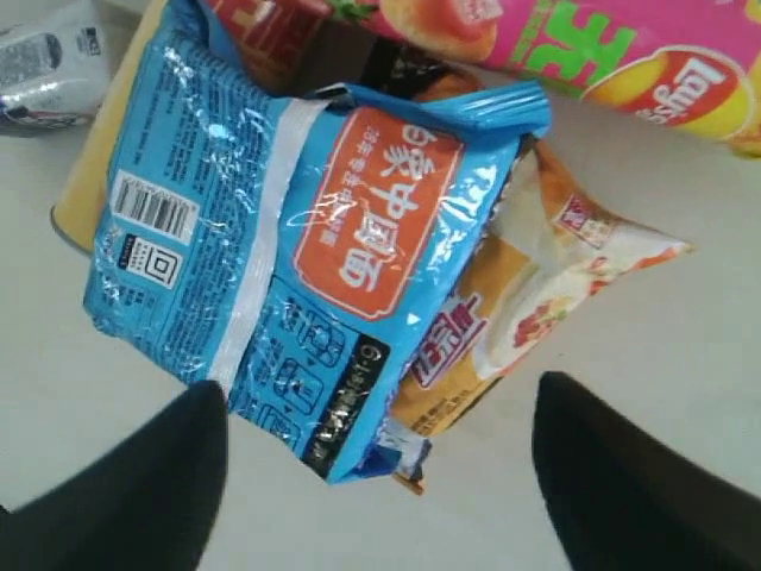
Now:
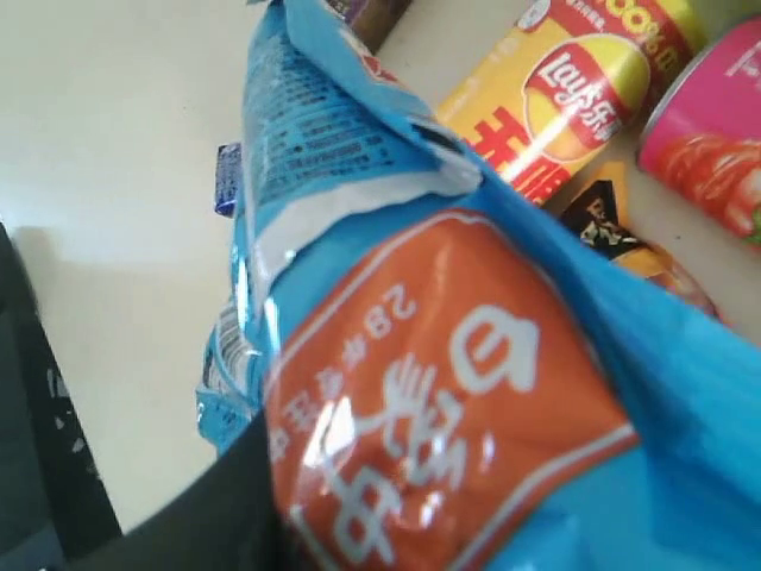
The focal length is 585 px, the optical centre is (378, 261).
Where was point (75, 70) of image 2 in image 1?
out of view
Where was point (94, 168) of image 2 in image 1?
out of view
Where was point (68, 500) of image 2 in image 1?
out of view
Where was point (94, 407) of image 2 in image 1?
out of view
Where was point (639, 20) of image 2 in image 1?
out of view
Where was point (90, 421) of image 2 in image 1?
out of view
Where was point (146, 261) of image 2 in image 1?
out of view
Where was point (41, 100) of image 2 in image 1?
out of view
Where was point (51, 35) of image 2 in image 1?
out of view
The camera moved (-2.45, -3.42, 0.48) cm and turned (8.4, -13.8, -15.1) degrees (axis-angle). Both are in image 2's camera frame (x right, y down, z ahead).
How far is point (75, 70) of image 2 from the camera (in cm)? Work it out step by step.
Match in image 1: out of view, so can't triangulate
Estimated depth ≈ 56.8 cm
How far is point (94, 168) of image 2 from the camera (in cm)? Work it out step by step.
Match in image 1: out of view, so can't triangulate
Estimated depth ≈ 52.5 cm
